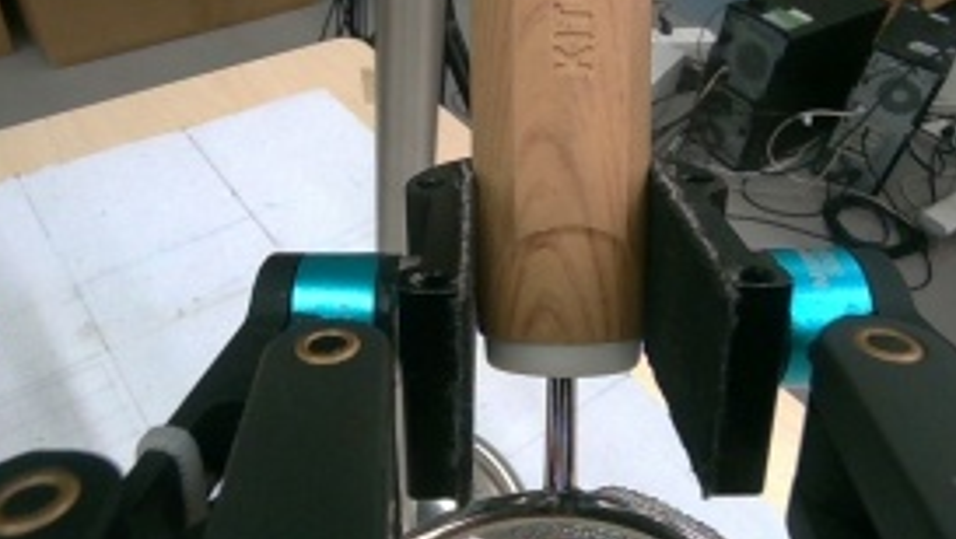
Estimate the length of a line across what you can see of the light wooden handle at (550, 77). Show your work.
Actual size ~ 2.2 cm
Edges: (474, 77), (646, 77)
Size in the image = 646 - 474 = 172 px
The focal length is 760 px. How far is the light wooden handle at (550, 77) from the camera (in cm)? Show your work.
Distance from the camera = focal length * actual size / size in the image = 760 * 2.2 / 172 = 9.7 cm
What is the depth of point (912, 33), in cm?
167.3
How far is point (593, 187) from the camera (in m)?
0.096
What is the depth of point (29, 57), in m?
1.870
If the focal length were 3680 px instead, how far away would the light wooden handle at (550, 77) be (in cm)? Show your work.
Distance from the camera = focal length * actual size / size in the image = 3680 * 2.2 / 172 = 47.1 cm
